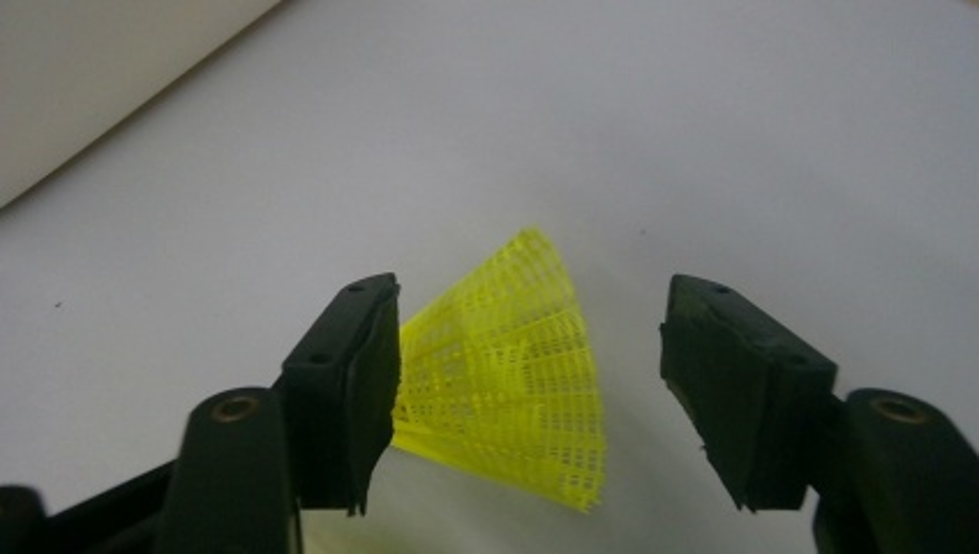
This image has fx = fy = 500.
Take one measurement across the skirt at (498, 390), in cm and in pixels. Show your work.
Actual span ≈ 7.0 cm
Edges: (498, 248), (498, 481)
Apparent span = 481 − 248 = 233 px
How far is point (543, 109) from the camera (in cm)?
18.2
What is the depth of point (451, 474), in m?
0.144
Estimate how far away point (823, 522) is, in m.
0.066
